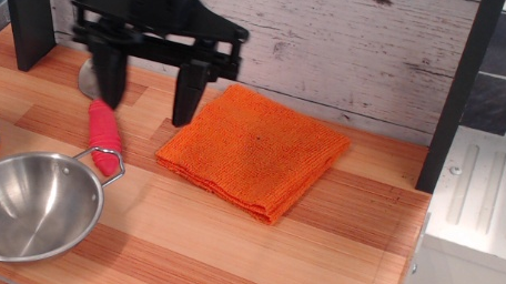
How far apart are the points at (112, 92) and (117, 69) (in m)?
0.01
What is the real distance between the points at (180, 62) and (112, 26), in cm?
4.4
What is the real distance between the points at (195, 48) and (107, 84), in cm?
6.0
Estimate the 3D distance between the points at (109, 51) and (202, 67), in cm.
5.5
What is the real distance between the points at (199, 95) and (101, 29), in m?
0.07
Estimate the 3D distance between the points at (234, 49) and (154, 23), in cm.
4.7
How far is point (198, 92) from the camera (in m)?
0.39
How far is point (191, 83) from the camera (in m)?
0.39
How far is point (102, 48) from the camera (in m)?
0.39
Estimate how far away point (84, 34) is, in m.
0.40
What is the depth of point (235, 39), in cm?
36.7
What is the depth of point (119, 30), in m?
0.39
